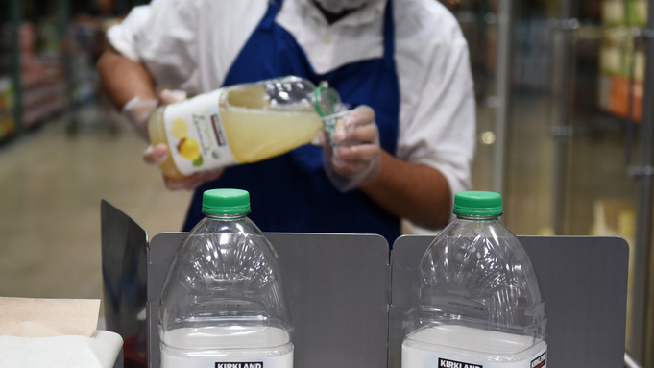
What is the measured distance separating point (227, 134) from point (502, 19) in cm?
348

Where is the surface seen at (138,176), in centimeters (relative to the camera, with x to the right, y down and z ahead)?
(-145, -6, 665)

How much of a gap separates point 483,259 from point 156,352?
42 cm

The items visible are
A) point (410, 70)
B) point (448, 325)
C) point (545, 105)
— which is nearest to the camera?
point (448, 325)

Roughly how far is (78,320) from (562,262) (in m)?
0.59

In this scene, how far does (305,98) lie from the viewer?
1654mm

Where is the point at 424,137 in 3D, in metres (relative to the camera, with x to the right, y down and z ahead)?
(0.19, -0.09, 1.75)

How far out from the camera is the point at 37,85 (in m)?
8.92

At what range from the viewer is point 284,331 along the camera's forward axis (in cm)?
102

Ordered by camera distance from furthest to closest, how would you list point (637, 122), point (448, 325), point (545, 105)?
point (545, 105)
point (637, 122)
point (448, 325)

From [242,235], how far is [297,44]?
823 millimetres

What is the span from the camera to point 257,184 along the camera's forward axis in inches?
70.8

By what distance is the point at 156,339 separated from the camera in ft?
3.55

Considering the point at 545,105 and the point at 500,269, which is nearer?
the point at 500,269

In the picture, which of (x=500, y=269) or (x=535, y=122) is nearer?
(x=500, y=269)

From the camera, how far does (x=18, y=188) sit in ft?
20.2

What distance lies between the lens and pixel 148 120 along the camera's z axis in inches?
67.8

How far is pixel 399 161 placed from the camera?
166 cm

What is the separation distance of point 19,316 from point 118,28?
1131 mm

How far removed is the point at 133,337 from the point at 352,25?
0.89 metres

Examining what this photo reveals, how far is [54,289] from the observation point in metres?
4.05

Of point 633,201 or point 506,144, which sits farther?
point 506,144

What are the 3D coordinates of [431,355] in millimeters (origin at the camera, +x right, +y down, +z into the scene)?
(111, 182, 942)
